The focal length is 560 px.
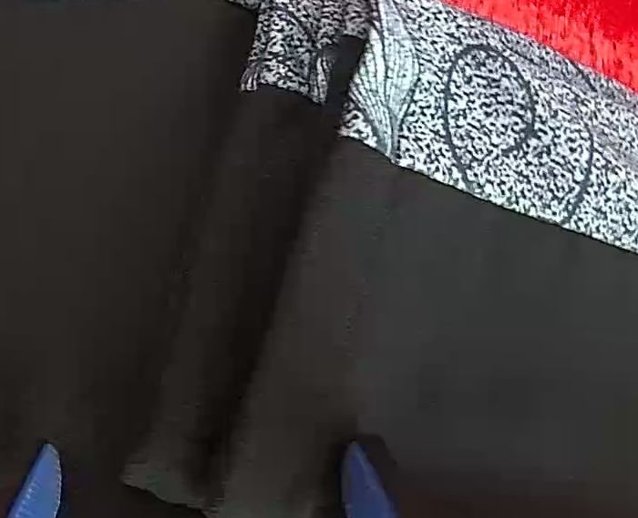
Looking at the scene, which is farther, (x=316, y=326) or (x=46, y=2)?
(x=46, y=2)

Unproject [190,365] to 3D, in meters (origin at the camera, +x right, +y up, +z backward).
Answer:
(-0.031, -0.026, -0.132)

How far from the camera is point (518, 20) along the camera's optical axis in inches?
7.96

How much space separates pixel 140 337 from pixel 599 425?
0.430 feet

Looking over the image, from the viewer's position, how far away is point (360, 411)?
0.132 meters

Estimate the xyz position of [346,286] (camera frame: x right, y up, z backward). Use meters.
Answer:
(0.007, -0.007, -0.138)

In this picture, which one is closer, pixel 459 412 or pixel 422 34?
pixel 459 412

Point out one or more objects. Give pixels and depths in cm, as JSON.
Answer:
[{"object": "pants", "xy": [47, 234], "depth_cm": 13.9}]

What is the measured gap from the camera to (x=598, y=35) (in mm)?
206

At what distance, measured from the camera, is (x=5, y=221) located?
0.139 m

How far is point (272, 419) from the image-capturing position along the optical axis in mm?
125

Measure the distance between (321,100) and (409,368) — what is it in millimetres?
77

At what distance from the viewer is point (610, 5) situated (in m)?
0.199

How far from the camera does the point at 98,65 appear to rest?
0.156 meters

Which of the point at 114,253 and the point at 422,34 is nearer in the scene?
the point at 114,253

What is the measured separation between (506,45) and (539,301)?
0.274 ft

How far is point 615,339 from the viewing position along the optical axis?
0.155 meters

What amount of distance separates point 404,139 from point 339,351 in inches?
2.46
